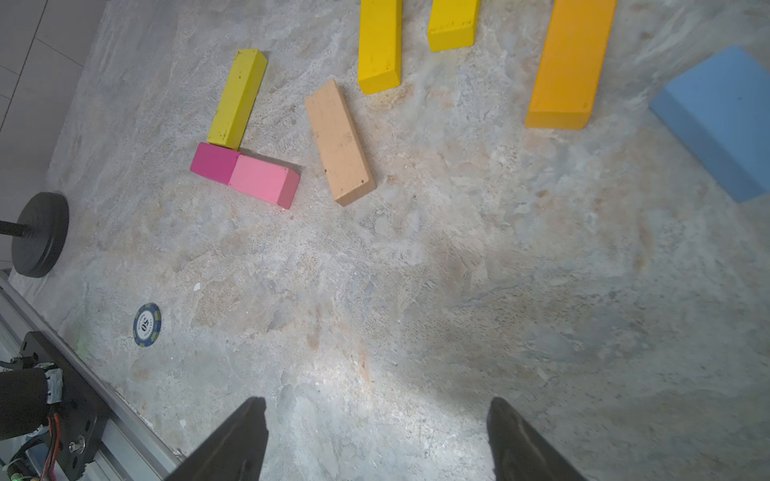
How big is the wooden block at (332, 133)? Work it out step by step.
Actual size ~ 9.2 cm
Edges: (317, 90), (357, 199)
Size in the image = sqrt((357 - 317)**2 + (199 - 90)**2) = 116 px
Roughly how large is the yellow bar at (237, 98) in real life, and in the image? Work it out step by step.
Actual size ~ 9.2 cm
Edges: (222, 146), (254, 48)
Size in the image = sqrt((254 - 222)**2 + (146 - 48)**2) = 103 px
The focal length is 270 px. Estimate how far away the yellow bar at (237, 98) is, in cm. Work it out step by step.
Depth = focal length * actual size / size in the image = 270 * 9.2 / 103 = 24.1 cm
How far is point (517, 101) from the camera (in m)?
0.17
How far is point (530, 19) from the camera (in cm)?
17.2
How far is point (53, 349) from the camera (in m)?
0.33
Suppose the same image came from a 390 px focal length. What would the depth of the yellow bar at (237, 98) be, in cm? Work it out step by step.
Depth = focal length * actual size / size in the image = 390 * 9.2 / 103 = 34.8 cm
